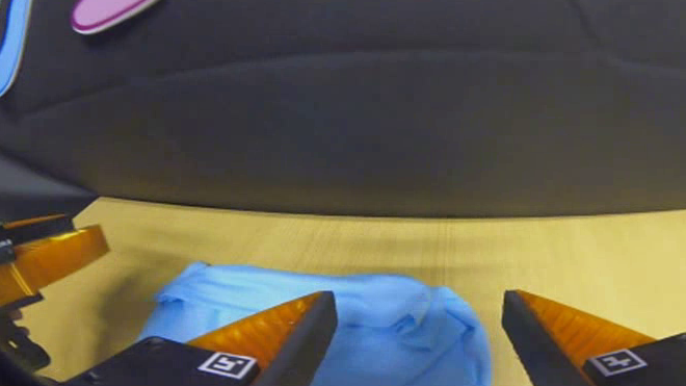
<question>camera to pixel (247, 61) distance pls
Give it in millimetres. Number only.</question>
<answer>218</answer>
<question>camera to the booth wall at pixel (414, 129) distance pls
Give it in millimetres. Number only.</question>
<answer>244</answer>
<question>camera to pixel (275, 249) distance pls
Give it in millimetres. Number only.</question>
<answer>380</answer>
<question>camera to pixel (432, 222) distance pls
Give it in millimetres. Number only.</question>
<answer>357</answer>
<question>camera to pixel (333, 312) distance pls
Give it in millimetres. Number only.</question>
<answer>154</answer>
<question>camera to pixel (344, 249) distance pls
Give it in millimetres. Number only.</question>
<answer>356</answer>
